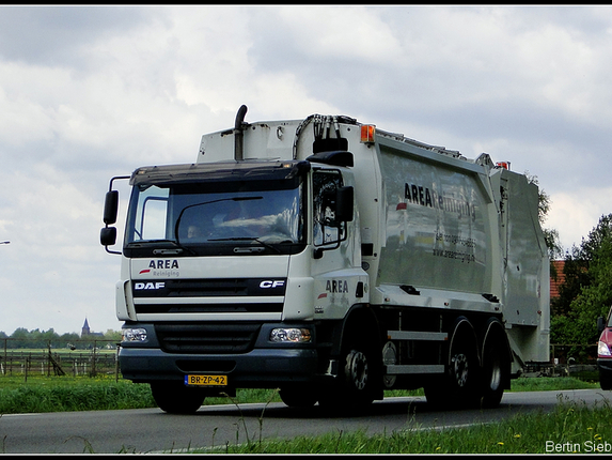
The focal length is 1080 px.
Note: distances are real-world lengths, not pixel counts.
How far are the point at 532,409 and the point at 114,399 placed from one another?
20.3 ft

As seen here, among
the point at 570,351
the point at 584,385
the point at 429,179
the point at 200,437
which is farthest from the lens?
the point at 570,351

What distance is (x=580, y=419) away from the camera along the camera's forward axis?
10.8 meters

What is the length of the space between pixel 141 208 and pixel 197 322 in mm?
1598

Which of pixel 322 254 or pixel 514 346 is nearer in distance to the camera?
pixel 322 254

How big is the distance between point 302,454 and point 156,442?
6.98 ft

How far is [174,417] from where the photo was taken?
12882mm

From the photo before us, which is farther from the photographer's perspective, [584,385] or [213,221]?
[584,385]

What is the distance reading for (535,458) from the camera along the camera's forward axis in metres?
8.11

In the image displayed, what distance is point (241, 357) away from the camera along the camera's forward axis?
1234cm

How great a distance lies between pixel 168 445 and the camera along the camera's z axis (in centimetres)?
927

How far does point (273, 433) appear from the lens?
10.4m

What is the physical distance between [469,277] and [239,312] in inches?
208

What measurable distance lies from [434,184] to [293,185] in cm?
379

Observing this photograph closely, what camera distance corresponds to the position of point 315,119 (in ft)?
46.9

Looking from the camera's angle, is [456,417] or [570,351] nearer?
[456,417]

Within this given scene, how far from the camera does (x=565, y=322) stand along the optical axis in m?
77.3

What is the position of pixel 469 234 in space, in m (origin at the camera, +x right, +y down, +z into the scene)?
(2.51, 0.07, 16.62)

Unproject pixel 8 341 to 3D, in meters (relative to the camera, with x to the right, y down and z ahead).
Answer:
(-11.14, 4.17, 40.41)

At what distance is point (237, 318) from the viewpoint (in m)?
12.3

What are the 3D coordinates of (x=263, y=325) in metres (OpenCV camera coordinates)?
(-0.49, 1.09, 12.30)

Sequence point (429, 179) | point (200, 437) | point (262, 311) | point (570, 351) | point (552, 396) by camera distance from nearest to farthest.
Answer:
point (200, 437) → point (262, 311) → point (429, 179) → point (552, 396) → point (570, 351)

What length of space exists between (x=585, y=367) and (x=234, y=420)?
44812mm
